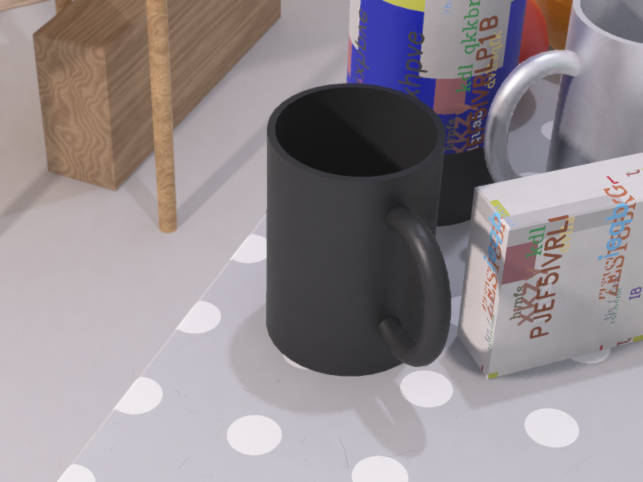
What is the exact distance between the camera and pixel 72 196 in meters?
2.13

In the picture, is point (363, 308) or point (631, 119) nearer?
point (363, 308)

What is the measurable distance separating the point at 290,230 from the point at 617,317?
14.1 cm

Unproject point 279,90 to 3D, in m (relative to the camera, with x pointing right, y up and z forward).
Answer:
(-0.074, 0.266, 2.398)

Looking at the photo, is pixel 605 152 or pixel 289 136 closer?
pixel 289 136

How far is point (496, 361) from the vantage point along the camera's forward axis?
0.54m

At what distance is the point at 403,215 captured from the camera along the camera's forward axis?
487mm

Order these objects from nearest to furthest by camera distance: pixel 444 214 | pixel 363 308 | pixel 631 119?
1. pixel 363 308
2. pixel 631 119
3. pixel 444 214

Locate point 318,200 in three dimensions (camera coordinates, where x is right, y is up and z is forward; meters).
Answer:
(-0.001, 0.015, 0.491)

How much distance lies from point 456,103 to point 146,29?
5.153 feet

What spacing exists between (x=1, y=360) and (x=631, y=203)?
1444 mm

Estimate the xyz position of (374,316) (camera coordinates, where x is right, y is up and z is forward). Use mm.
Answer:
(21, -29, 523)

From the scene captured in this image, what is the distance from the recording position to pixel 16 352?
184.7cm

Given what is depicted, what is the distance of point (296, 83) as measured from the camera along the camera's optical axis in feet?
7.93

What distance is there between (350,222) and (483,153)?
0.13 metres

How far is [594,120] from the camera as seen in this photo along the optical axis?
0.57m

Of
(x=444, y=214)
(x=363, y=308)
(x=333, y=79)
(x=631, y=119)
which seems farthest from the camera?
(x=333, y=79)

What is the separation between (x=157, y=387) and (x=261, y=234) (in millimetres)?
106

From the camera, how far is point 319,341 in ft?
1.74

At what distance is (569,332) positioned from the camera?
54.2 cm

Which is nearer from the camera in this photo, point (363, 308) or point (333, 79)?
point (363, 308)

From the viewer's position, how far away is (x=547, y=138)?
2.232 feet
